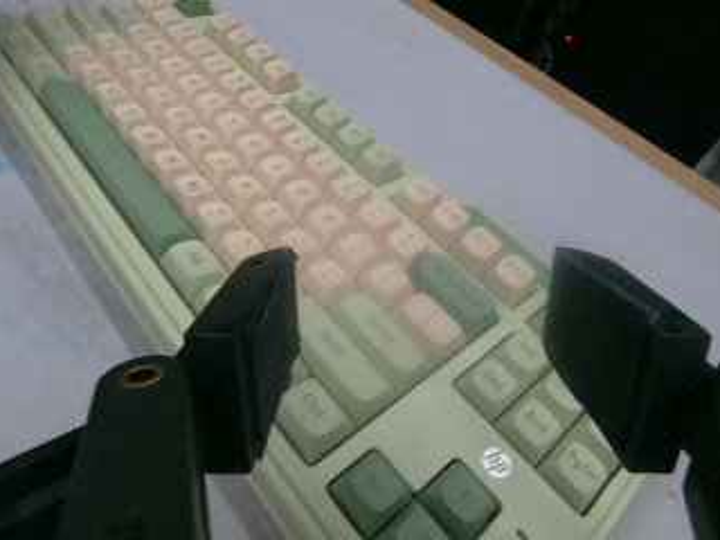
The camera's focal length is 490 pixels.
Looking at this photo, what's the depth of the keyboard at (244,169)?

It's about 0.219 metres away.

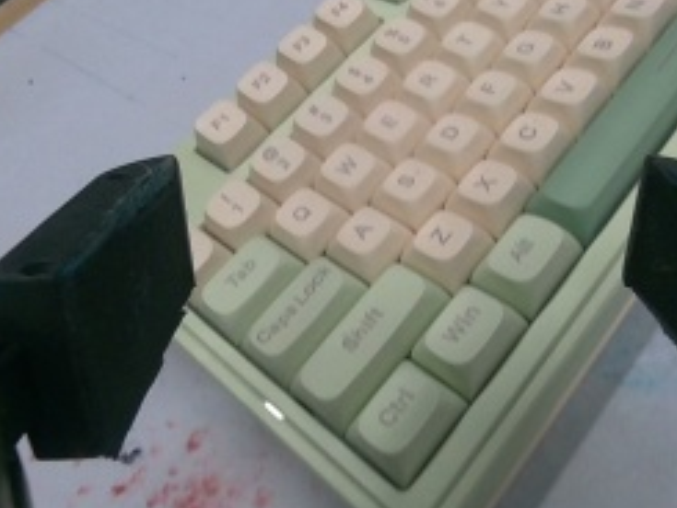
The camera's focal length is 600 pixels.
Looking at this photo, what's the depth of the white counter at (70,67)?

It's about 0.324 metres away.

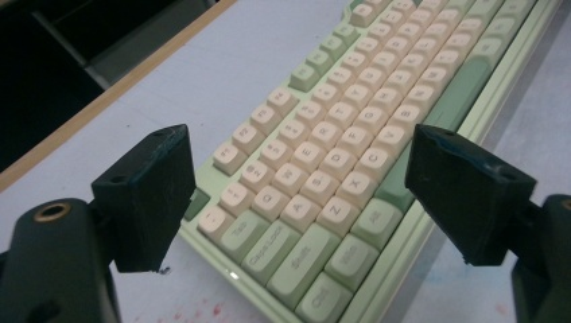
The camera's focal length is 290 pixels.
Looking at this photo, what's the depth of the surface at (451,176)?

It's about 0.082 metres away.

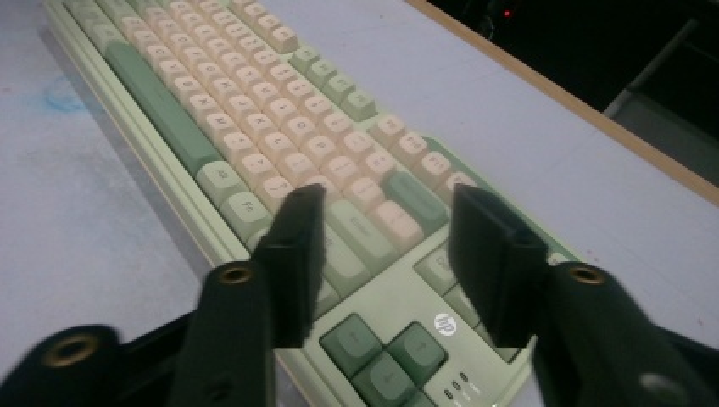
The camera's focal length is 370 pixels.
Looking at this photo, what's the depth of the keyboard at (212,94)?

It's about 0.221 metres away.

